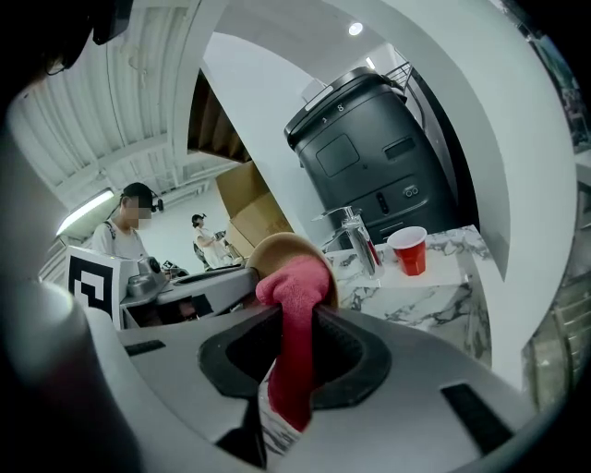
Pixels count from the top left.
range delta the spot at pixel <199, 209> minus the bowl located at <274, 247> (mm) = 2656
the chrome faucet located at <359, 235>/the red cup located at <408, 248> closer to camera = red cup
the pink cloth located at <294, 294> camera distance (mm) = 96
